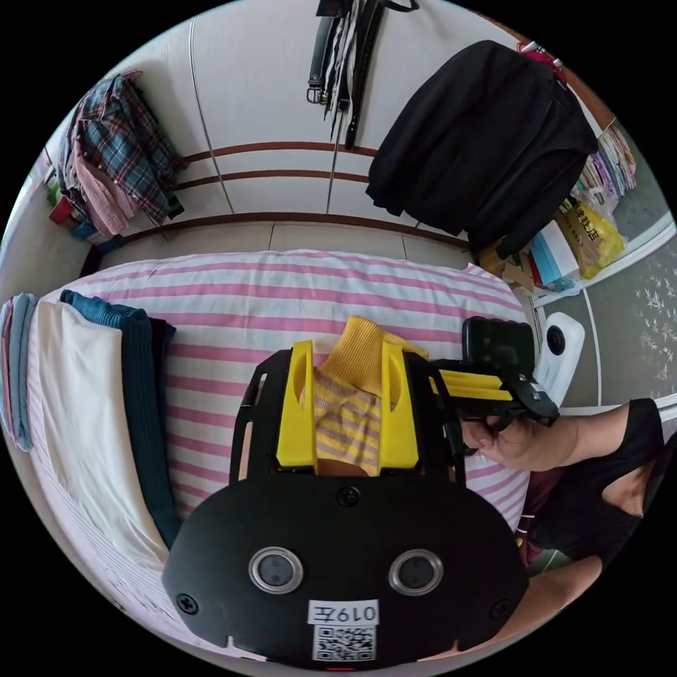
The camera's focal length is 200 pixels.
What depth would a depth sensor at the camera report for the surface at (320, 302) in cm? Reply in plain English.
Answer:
Measured from the camera, the surface at (320, 302) is 21.0 cm away.
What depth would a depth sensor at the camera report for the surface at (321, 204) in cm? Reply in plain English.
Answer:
Measured from the camera, the surface at (321, 204) is 82.6 cm away.
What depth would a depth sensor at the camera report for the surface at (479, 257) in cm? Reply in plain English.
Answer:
Measured from the camera, the surface at (479, 257) is 104.7 cm away.
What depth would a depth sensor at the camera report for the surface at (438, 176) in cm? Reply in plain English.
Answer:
Measured from the camera, the surface at (438, 176) is 47.1 cm away.
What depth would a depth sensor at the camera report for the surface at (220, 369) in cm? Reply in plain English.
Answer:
Measured from the camera, the surface at (220, 369) is 17.9 cm away.
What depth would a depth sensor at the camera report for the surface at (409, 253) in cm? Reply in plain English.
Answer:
Measured from the camera, the surface at (409, 253) is 102.6 cm away.
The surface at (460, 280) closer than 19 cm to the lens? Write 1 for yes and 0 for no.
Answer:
0
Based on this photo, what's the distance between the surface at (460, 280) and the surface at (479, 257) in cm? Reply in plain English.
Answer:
The surface at (479, 257) lies at a distance from the surface at (460, 280) of about 116.5 cm.
